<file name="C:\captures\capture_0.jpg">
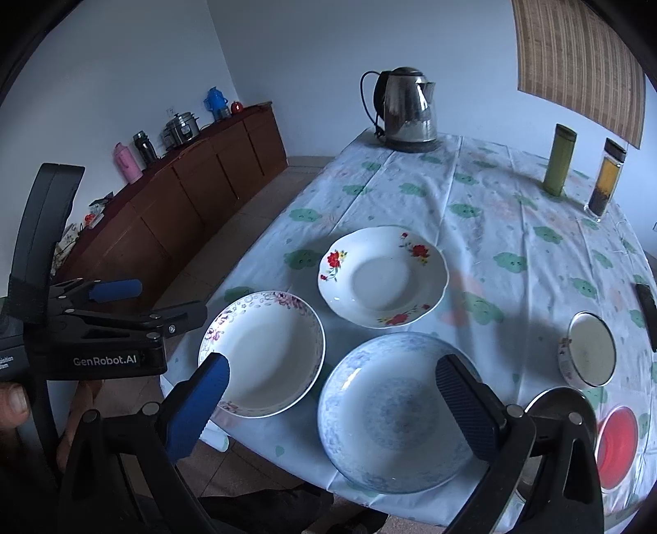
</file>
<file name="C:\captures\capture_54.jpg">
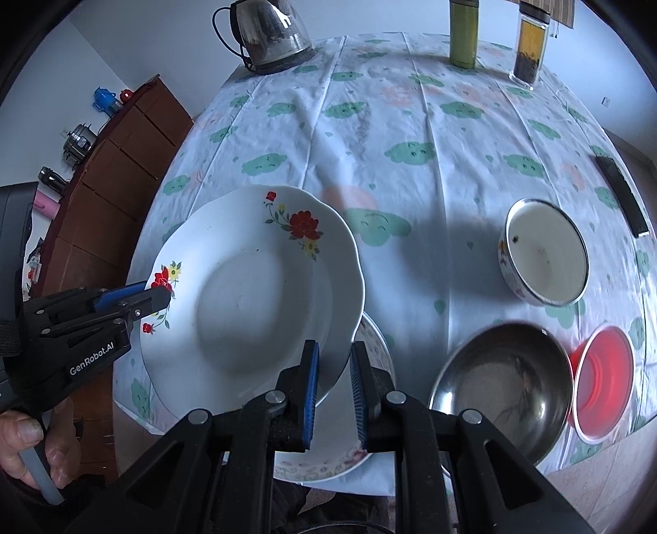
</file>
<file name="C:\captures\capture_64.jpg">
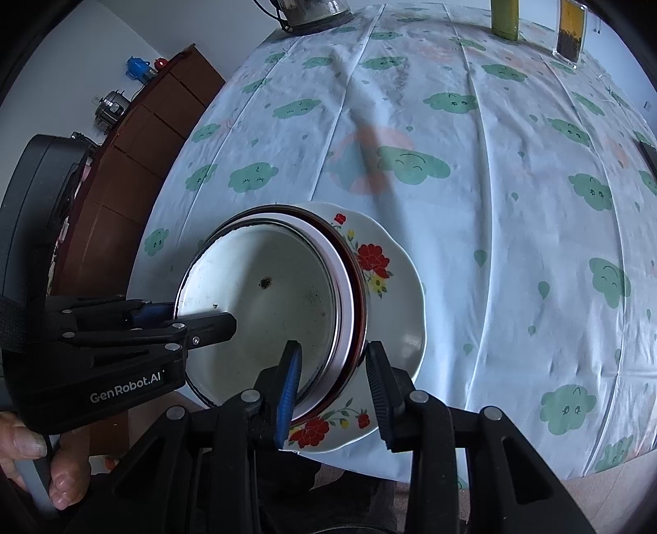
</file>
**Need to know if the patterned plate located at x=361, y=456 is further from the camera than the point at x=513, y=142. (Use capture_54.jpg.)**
No

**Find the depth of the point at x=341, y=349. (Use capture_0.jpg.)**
0.306m

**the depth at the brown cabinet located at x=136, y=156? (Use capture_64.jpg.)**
1.240m

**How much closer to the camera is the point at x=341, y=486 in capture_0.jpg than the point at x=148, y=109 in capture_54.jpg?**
1.111m

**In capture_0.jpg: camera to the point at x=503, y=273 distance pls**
0.325m

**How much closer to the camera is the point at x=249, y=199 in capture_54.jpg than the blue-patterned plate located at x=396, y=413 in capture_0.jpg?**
0.068m

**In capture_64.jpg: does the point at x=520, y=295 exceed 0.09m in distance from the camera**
Yes

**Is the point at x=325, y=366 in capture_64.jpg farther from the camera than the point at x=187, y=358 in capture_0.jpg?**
No

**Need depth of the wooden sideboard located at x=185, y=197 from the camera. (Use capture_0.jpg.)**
1.612m

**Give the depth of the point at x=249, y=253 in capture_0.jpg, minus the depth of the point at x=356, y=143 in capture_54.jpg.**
0.151m

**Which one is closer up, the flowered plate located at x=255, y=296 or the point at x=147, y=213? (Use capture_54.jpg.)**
The flowered plate located at x=255, y=296

